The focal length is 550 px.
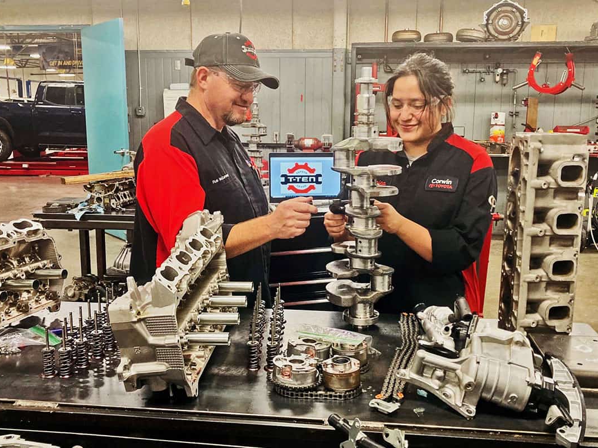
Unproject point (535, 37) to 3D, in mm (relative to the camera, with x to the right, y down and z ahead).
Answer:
(2564, -2027, 6010)

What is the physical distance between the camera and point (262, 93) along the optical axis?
650 cm

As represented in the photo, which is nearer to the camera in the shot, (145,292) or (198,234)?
(145,292)

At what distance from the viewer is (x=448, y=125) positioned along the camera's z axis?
1952mm

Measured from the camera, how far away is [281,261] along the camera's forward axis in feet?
10.9

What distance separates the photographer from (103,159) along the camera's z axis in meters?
6.14

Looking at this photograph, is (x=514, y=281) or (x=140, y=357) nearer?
(x=140, y=357)

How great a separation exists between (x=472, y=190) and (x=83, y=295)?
301 centimetres

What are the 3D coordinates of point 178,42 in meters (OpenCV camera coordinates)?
(-1.49, -2.24, 6.82)

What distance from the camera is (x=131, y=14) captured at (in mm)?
6828

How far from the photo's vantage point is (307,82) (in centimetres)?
647

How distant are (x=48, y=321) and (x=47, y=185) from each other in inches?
337

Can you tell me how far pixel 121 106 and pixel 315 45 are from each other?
2.41 metres

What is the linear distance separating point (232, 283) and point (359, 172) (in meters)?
0.47

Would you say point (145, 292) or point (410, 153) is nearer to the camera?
point (145, 292)

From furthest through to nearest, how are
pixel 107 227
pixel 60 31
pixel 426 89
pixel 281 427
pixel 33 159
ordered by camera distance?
1. pixel 33 159
2. pixel 60 31
3. pixel 107 227
4. pixel 426 89
5. pixel 281 427

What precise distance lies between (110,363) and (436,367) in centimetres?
79

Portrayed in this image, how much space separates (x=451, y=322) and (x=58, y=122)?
9914 millimetres

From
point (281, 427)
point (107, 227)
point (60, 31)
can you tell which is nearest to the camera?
point (281, 427)

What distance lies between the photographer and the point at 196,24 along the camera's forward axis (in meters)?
6.79

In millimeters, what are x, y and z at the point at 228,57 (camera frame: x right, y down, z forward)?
(-241, -566, 1878)

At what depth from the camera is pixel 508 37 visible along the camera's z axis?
565 cm

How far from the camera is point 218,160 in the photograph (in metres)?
1.88
